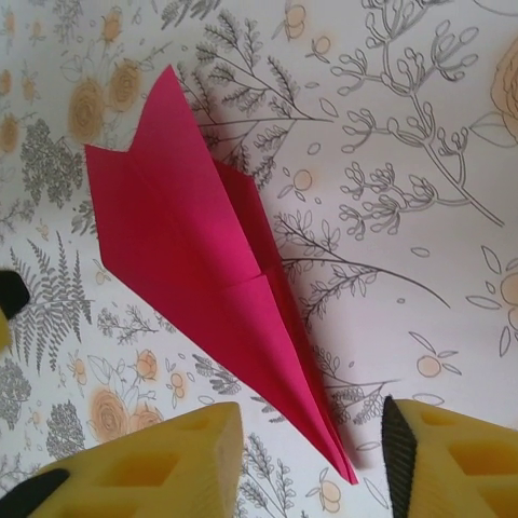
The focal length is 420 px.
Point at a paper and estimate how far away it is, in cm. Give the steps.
Location: (185, 234)
Edges: (126, 151), (346, 454)
Size in the image = √((346 − 126)² + (454 − 151)²) = 374 px
True size ≈ 17.9 cm
Depth = focal length × true size ÷ size in the image = 420 × 17.9 ÷ 374 = 20.1 cm
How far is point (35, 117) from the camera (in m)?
0.299
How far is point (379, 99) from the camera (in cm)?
15.9
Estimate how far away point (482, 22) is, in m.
0.138
